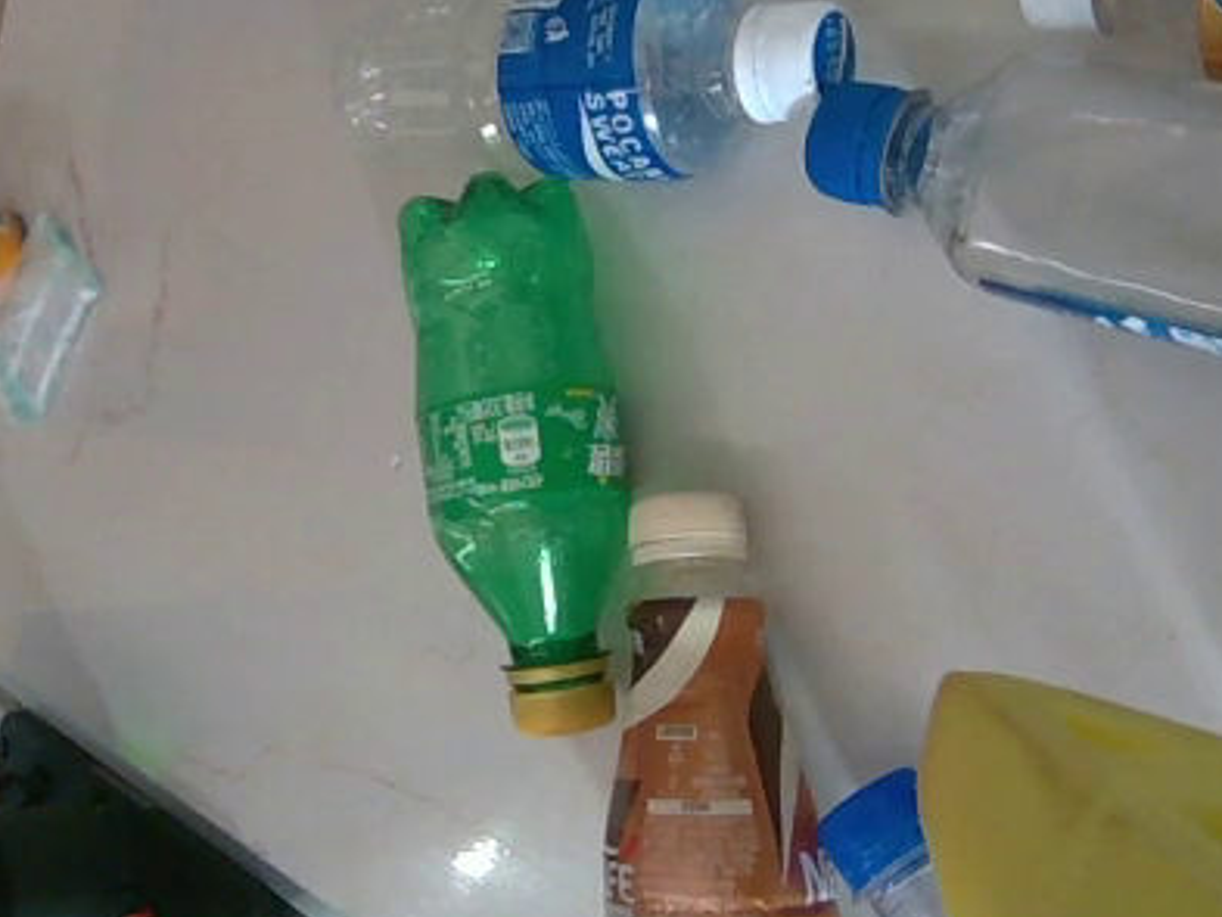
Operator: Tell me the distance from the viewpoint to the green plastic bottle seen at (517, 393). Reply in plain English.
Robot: The camera depth at the green plastic bottle seen at (517, 393) is 13.5 inches.
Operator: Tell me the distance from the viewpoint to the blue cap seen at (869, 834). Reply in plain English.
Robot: The camera depth at the blue cap seen at (869, 834) is 11.1 inches.
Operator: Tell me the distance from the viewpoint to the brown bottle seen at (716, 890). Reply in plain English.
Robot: The camera depth at the brown bottle seen at (716, 890) is 11.3 inches.
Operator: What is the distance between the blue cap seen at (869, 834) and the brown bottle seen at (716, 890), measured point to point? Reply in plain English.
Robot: Straight-line distance, the blue cap seen at (869, 834) to the brown bottle seen at (716, 890): 1.5 inches.
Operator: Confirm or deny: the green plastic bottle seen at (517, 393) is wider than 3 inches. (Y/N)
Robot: N
